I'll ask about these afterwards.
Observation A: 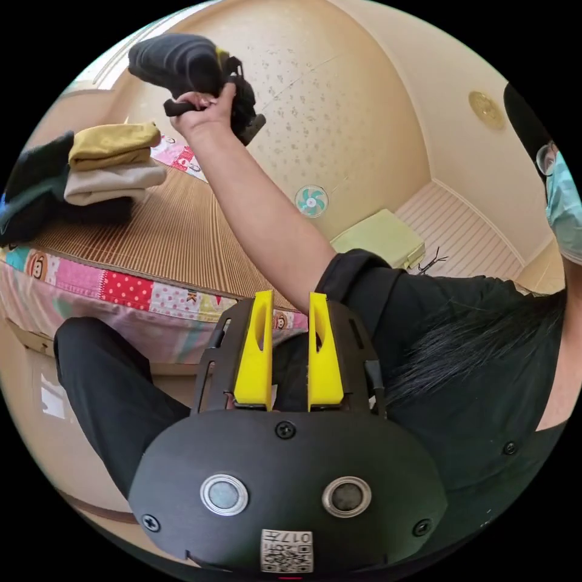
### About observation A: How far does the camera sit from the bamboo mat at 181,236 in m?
0.44 m.

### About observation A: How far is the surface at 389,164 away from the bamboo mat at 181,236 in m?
2.78 m.

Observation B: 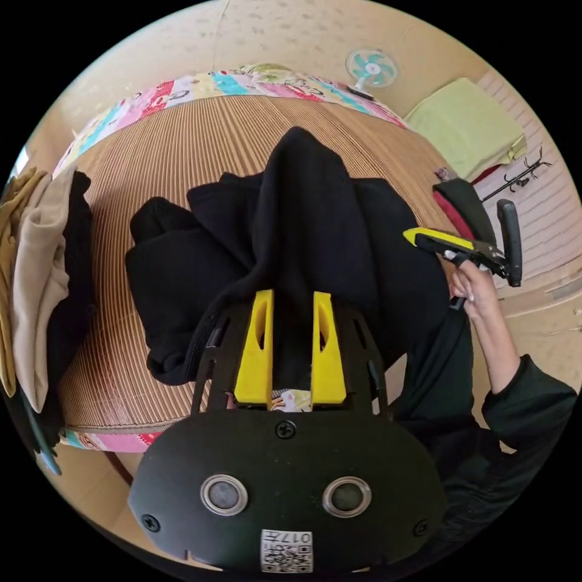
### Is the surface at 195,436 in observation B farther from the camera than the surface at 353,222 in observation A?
Nope.

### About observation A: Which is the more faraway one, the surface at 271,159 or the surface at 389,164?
The surface at 389,164.

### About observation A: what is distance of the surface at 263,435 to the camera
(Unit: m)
0.04 m.

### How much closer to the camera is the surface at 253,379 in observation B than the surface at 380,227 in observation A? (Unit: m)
2.33 m.

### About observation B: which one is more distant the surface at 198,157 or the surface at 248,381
The surface at 198,157.

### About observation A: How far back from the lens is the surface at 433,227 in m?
2.19 m.

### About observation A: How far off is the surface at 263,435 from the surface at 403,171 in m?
3.26 m.

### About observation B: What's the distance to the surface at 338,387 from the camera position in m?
0.06 m.

